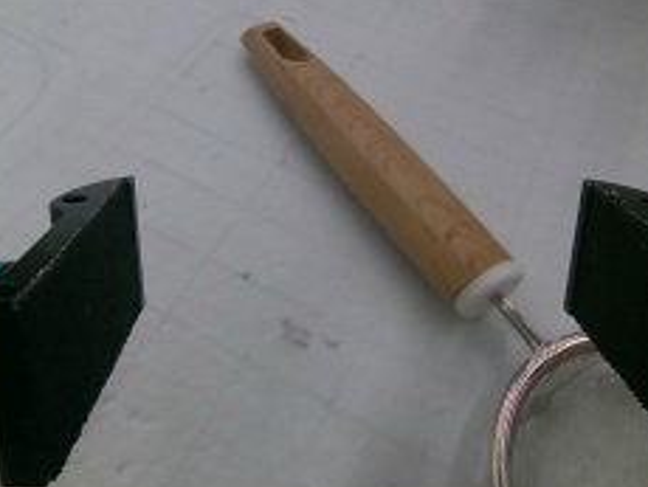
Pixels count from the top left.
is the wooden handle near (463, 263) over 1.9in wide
no
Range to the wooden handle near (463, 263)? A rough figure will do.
about 6in
